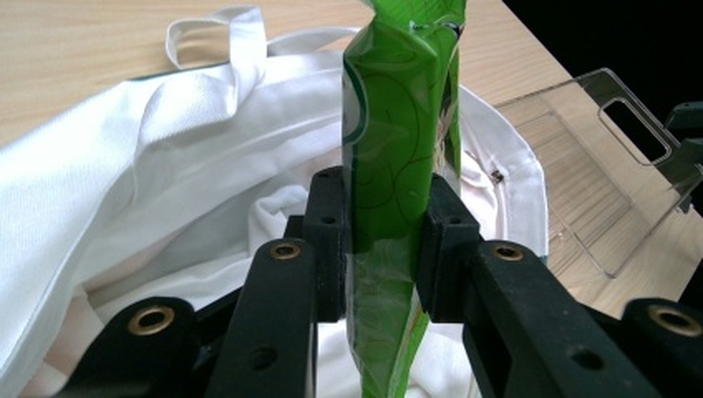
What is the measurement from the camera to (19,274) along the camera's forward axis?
127 mm

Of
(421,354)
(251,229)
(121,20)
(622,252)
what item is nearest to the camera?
(421,354)

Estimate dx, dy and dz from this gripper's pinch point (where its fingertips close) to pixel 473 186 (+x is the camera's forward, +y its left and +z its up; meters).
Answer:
(0.149, -0.078, 0.011)

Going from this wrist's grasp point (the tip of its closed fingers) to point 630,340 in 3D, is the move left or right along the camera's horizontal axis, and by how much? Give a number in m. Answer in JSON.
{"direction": "right", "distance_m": 0.038}

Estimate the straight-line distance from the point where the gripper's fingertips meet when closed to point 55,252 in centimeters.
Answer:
12.6

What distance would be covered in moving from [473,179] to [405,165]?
0.192 meters

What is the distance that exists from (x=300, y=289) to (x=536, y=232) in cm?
20.9

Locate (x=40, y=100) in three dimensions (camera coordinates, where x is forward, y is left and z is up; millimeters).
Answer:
(243, 211, 67)

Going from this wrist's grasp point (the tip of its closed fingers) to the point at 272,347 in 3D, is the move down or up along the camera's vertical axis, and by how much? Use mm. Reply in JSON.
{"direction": "down", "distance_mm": 20}

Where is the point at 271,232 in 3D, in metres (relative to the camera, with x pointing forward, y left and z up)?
(0.231, 0.052, -0.022)

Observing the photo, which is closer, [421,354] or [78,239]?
[78,239]

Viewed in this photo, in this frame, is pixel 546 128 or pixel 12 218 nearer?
pixel 12 218

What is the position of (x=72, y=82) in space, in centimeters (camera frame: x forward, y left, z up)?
(25.7, 20.1, 8.4)

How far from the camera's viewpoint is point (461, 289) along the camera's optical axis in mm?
85

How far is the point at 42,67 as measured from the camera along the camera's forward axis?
25.4 centimetres

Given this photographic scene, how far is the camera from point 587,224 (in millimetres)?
394

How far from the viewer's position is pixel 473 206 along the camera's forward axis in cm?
25.8

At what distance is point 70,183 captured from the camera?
149 millimetres

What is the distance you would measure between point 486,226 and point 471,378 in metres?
0.102

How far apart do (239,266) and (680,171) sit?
0.505 m

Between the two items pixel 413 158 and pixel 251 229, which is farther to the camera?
pixel 251 229

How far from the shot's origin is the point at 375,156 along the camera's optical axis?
0.082 meters

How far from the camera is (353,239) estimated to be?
0.304 feet

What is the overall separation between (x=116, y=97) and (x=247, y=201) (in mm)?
95

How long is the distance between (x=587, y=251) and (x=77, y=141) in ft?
1.428

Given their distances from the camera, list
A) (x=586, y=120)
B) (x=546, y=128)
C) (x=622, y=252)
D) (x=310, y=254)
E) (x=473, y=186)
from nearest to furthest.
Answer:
1. (x=310, y=254)
2. (x=473, y=186)
3. (x=622, y=252)
4. (x=546, y=128)
5. (x=586, y=120)

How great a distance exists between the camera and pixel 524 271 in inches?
2.74
